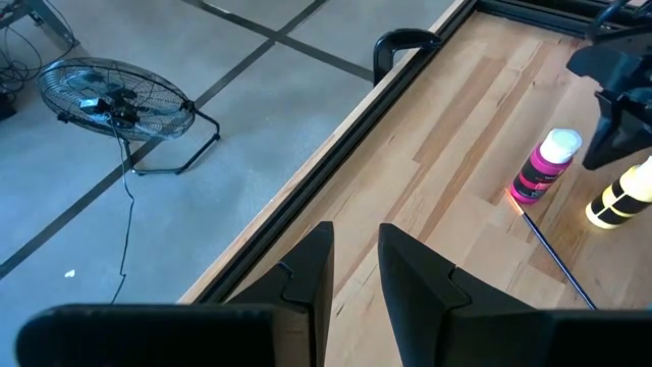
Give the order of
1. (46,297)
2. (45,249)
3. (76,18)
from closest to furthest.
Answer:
(46,297) < (45,249) < (76,18)

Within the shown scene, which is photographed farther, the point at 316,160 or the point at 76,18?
the point at 76,18

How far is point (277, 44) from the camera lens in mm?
2001

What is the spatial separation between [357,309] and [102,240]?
4.968 ft

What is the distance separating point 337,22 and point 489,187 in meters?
1.93

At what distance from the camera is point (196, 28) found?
7.274 ft

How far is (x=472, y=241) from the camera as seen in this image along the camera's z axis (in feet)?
1.18

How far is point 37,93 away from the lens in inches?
82.00

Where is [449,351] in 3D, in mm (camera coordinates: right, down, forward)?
(22, 29, 58)

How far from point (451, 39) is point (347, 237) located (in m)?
0.37

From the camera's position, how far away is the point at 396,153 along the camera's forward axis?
0.43 m

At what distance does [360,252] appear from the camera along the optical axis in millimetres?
369

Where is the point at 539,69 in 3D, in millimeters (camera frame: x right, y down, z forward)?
(306, -168, 472)

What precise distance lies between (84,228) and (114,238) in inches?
7.25

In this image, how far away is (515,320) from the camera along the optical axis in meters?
0.04

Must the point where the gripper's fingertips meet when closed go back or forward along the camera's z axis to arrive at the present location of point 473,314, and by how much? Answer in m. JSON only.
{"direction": "back", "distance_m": 0.057}

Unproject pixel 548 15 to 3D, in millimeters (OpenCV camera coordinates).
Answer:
(343, -265, 507)

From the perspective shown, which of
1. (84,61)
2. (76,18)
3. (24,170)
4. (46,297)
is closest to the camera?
(84,61)

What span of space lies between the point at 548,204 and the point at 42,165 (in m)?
2.25

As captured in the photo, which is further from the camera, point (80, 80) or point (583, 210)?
point (80, 80)

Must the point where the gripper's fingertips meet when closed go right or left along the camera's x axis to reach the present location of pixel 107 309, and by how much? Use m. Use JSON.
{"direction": "left", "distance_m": 0.033}

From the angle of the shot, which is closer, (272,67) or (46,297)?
(46,297)

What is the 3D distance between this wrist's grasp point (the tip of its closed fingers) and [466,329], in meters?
0.06

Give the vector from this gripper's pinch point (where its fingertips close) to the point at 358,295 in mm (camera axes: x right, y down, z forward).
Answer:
(21, 95, 236)

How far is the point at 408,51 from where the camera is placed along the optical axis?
0.52m

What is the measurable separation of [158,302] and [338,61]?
4.812ft

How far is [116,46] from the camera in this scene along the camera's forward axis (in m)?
2.24
